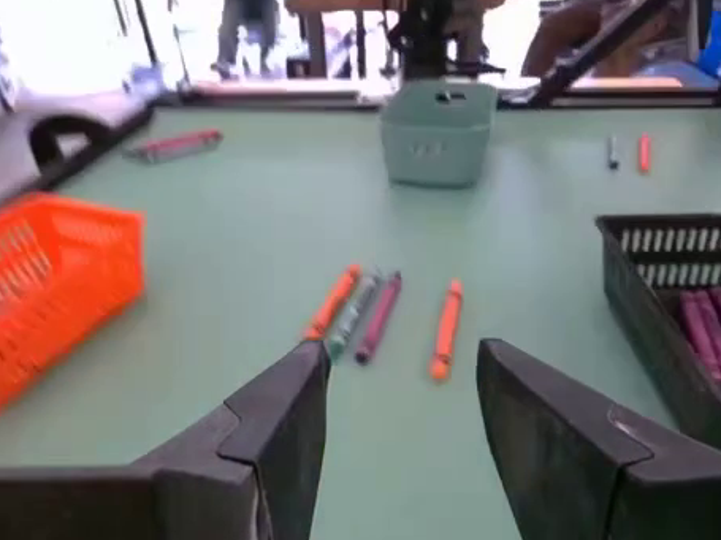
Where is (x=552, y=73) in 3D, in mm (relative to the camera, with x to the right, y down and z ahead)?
(236, -242, 634)

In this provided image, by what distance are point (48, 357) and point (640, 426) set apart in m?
0.316

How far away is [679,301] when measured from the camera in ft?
1.072

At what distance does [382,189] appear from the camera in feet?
1.611

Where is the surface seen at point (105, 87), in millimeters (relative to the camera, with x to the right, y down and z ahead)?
(-1638, -1170, 3267)

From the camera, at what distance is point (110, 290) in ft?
1.072

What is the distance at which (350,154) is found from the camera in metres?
0.561

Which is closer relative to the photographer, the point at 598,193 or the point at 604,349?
the point at 604,349

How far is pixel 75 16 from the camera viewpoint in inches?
127.29

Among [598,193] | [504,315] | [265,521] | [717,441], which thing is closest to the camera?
[265,521]

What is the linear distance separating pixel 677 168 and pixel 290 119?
446 mm

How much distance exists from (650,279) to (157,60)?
144.95 inches

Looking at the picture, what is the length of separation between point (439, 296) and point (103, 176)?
398mm

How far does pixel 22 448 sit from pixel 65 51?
386.6cm

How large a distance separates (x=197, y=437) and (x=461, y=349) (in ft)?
0.828

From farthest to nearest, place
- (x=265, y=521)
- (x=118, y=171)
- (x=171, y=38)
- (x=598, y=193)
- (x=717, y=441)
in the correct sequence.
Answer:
(x=171, y=38) → (x=118, y=171) → (x=598, y=193) → (x=717, y=441) → (x=265, y=521)

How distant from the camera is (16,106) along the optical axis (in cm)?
298.8

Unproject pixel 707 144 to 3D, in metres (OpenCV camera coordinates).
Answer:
(0.366, -0.132, 0.542)

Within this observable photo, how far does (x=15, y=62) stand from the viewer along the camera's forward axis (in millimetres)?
3144

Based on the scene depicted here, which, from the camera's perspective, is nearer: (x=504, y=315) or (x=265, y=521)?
(x=265, y=521)

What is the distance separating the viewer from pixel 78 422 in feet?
0.859

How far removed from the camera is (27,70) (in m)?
3.257

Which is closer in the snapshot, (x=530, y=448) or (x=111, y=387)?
(x=530, y=448)
